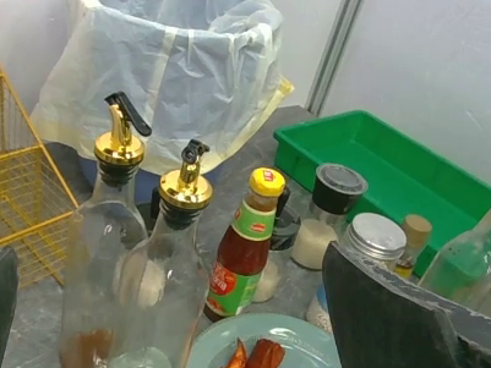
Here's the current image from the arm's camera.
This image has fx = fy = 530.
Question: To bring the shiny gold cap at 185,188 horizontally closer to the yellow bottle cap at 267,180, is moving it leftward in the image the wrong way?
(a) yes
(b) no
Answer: (a) yes

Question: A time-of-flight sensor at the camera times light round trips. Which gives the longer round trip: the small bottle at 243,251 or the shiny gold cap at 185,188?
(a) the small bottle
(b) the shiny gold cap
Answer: (a) the small bottle

